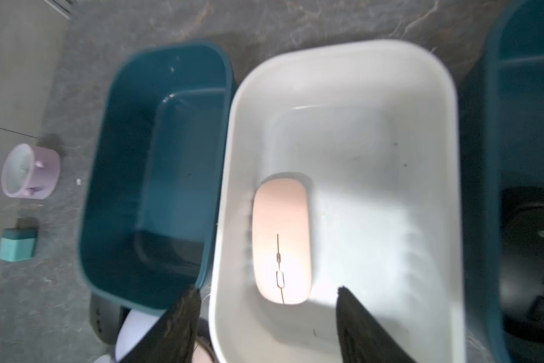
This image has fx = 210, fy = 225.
Is the white box at (337, 49) left or right of the gripper, and by how much? No need to be exact. Reply in plain English.
That's 5 cm right.
Sideways adjustment for the pink mouse at (282, 239)? No need to be exact. Reply in plain English.
It comes to 1 cm right.
In the gripper's frame of reference, is the white box at (337, 49) up or down from the jaws' axis, and how much? No need to be exact. Reply in plain English.
That's 10 cm up, gripper frame.
